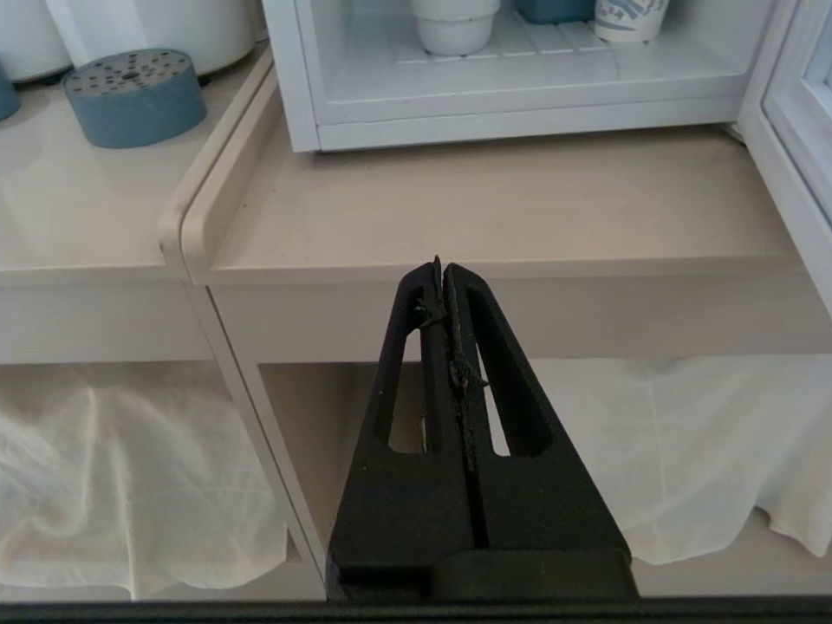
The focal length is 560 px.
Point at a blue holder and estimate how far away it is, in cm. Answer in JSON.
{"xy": [133, 92], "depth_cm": 48.7}
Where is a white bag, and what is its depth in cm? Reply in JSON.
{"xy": [63, 475], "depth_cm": 71.3}
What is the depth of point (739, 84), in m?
0.41
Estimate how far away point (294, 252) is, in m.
0.38
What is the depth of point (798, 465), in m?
0.63
